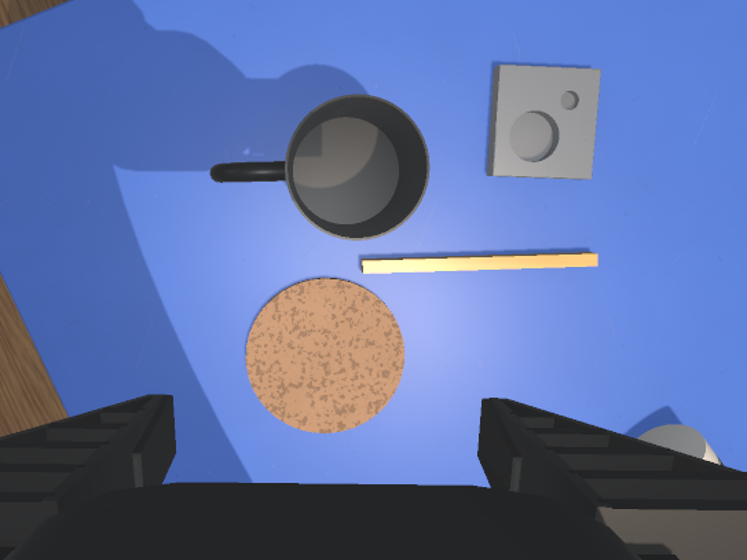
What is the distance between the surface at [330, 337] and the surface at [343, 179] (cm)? 10.1
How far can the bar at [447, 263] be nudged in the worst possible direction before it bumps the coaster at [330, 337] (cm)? 0.9
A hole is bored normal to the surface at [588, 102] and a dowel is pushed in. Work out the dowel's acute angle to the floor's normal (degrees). 0
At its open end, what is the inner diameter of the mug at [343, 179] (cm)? 6.8
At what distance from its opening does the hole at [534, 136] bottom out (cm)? 0.9
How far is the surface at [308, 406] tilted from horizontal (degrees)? 0
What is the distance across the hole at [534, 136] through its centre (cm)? 3.1
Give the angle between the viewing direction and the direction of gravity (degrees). 12
